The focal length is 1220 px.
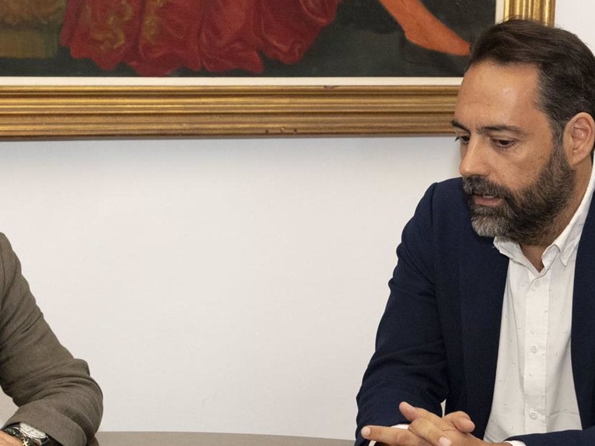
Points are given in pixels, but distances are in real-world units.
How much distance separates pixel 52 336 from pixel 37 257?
775mm

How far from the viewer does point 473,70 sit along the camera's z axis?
265cm

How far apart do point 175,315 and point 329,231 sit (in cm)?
56

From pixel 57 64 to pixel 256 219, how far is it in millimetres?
788

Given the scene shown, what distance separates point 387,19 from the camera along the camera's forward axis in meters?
3.79

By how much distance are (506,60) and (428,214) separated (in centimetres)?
42

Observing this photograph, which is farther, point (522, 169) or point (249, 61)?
point (249, 61)

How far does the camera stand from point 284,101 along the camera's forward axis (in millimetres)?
3633

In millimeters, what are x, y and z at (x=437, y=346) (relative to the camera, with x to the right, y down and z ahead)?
(315, 279, 2766)

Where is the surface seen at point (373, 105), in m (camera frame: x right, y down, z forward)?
(0.23, -0.36, 3.75)

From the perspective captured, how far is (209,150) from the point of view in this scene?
3650 mm

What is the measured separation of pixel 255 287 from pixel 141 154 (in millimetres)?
555

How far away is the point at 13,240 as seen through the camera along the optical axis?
3.43 m

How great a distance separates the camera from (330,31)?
3.71 meters

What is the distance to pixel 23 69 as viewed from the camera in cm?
331

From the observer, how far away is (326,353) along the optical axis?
3897 millimetres

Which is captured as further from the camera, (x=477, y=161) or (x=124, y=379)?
(x=124, y=379)

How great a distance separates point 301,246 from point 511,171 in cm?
131

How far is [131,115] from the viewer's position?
343 centimetres

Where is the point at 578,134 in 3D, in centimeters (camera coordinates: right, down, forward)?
(59, -19, 265)

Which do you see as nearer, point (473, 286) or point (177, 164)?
point (473, 286)
